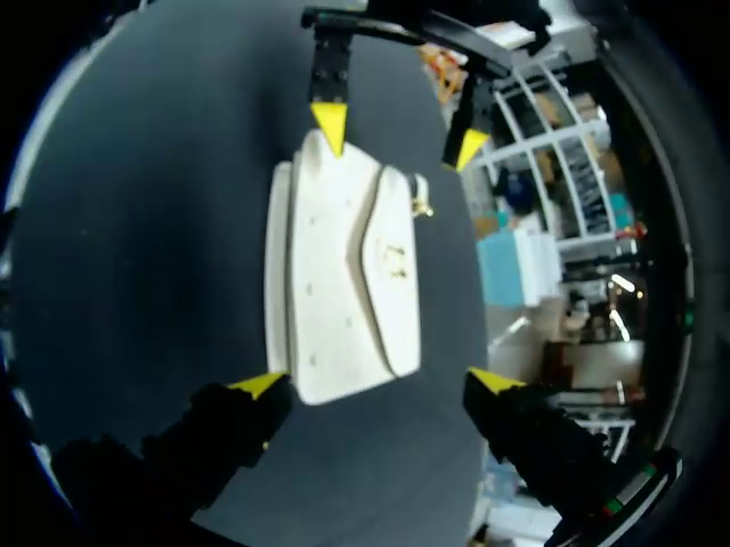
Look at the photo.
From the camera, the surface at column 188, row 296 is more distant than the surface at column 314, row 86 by 4.4 centimeters.
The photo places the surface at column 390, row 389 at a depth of 26.6 centimeters.
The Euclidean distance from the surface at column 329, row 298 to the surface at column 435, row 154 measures 36.7 centimeters.
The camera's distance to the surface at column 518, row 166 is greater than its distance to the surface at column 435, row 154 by 206.2 centimeters.
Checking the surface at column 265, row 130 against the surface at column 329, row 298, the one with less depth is the surface at column 329, row 298.
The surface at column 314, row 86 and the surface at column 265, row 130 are 12.7 centimeters apart.
